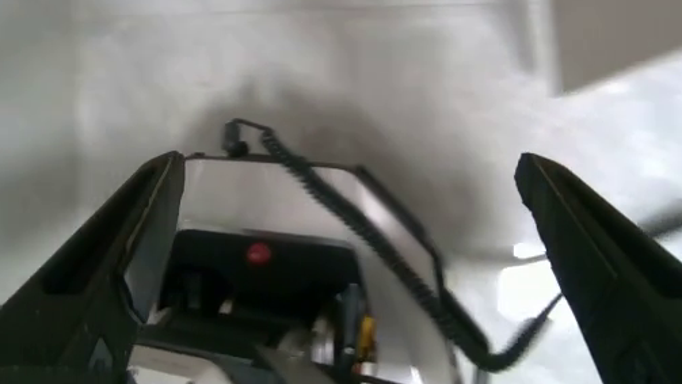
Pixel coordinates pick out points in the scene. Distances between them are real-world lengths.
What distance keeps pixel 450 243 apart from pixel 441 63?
0.975 feet

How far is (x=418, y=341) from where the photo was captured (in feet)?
1.805

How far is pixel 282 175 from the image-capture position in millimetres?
548

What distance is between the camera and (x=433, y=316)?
0.522m

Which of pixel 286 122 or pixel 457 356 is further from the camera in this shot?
pixel 286 122

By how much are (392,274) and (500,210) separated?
0.919 ft

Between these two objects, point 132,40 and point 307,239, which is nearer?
point 307,239

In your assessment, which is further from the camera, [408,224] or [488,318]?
[488,318]

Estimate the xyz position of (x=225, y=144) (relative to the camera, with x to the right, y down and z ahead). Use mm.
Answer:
(-159, -66, 603)

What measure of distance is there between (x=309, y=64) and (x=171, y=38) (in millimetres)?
292

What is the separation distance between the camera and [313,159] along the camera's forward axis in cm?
79.2

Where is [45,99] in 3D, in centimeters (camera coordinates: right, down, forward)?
(-58.7, -18.3, 84.6)

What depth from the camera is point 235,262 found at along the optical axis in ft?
1.929

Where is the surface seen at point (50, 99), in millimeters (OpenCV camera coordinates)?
(-582, -185, 856)

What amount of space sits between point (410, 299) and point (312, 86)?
0.420 metres

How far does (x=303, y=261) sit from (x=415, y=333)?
0.530 ft

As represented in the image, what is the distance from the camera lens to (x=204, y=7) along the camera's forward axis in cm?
81.8

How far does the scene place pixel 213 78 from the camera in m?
0.827

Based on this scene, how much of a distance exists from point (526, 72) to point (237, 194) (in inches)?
18.80

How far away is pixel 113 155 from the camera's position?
0.906 metres

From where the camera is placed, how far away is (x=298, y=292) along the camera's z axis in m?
0.575
